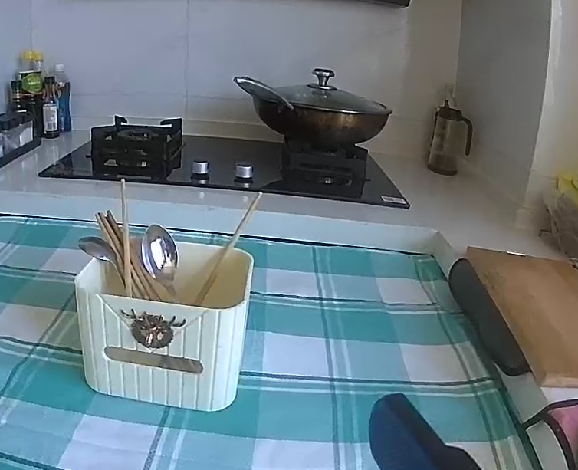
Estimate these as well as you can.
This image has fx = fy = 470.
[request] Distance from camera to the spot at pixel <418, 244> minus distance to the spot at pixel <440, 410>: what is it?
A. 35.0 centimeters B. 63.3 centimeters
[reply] A.
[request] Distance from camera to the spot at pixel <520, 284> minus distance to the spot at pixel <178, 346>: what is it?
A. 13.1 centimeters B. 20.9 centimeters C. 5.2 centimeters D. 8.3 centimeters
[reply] B.
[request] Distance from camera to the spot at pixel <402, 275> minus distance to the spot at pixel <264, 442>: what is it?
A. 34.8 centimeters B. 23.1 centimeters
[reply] A.
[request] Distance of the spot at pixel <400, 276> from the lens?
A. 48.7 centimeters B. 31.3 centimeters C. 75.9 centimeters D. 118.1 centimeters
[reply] C.
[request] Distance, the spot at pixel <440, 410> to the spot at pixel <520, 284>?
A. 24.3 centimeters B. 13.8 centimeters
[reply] A.
